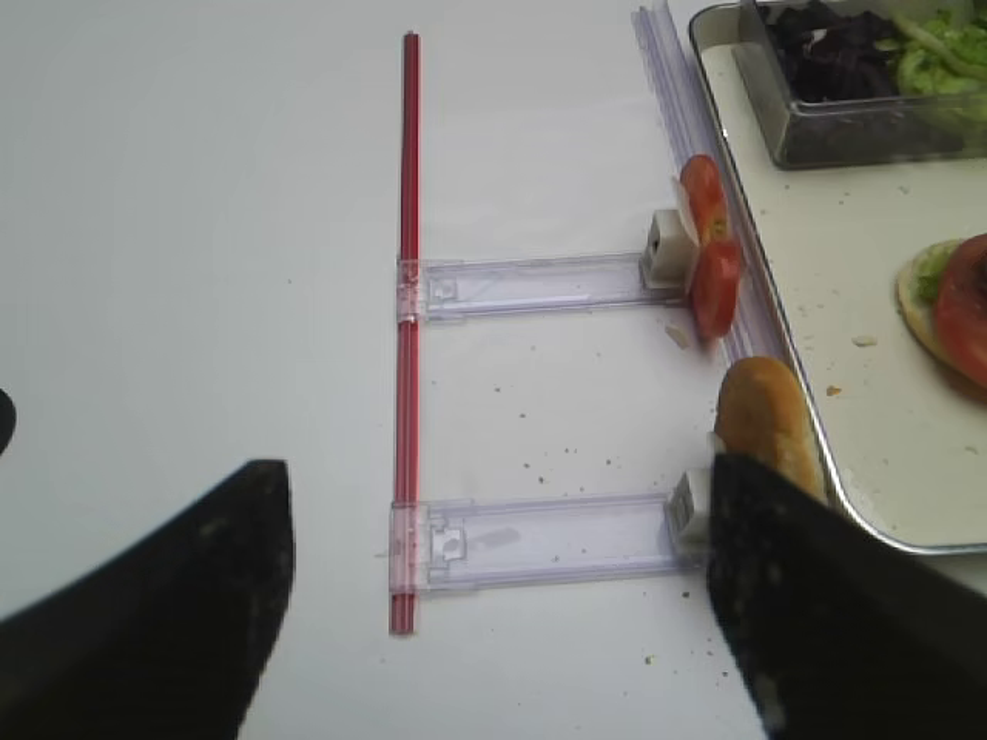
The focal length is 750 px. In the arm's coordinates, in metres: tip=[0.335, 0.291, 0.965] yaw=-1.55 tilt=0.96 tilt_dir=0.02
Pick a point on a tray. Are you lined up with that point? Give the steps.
Tray: pixel (902, 440)
Where the gripper would land if it went straight down: (494, 701)
Gap right in the image ≈ 0.189 m
Gap up in the image ≈ 0.106 m
Image right, in the arm's axes = (cos(yaw), sin(yaw)) = (cos(-1.55), sin(-1.55)) = (0.021, -1.000)
Image up, in the arm's axes = (-sin(yaw), cos(yaw)) = (1.000, 0.021)
Move = gap right · image right + gap up · image up = 0.189 · (0.021, -1.000) + 0.106 · (1.000, 0.021) = (0.110, -0.187) m
New position = tip + move = (0.335, 0.291) + (0.110, -0.187) = (0.445, 0.104) m
Distance to move = √(0.110² + (-0.187)²) = 0.217 m
Lined up (within 0.02 m)? 0.217 ≥ 0.02, so no
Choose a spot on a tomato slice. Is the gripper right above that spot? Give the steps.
Tomato slice: pixel (961, 304)
Where the gripper would land if it went straight down: (494, 701)
Gap right in the image ≈ 0.220 m
Gap up in the image ≈ 0.162 m
Image right, in the arm's axes = (cos(yaw), sin(yaw)) = (cos(-1.55), sin(-1.55)) = (0.021, -1.000)
Image up, in the arm's axes = (-sin(yaw), cos(yaw)) = (1.000, 0.021)
Move = gap right · image right + gap up · image up = 0.220 · (0.021, -1.000) + 0.162 · (1.000, 0.021) = (0.167, -0.217) m
New position = tip + move = (0.335, 0.291) + (0.167, -0.217) = (0.502, 0.074) m
Distance to move = √(0.167² + (-0.217)²) = 0.274 m
Lined up (within 0.02 m)? 0.274 ≥ 0.02, so no
